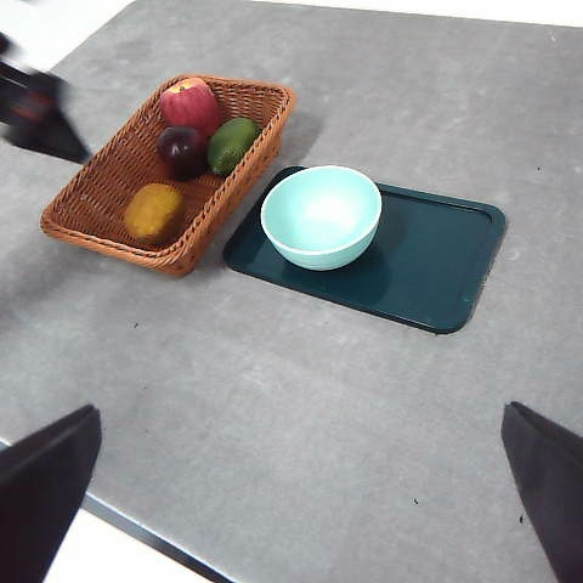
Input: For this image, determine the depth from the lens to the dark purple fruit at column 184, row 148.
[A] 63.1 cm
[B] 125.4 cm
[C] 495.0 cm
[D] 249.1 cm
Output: A
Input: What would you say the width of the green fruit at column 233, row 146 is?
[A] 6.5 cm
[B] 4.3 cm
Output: B
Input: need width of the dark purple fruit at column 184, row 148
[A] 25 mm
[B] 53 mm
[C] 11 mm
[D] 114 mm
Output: B
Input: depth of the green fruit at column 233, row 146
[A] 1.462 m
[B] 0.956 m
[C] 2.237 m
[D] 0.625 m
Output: D
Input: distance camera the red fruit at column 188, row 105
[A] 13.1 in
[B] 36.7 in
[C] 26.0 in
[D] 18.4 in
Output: C
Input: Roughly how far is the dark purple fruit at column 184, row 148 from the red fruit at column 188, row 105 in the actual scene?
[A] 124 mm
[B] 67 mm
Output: B
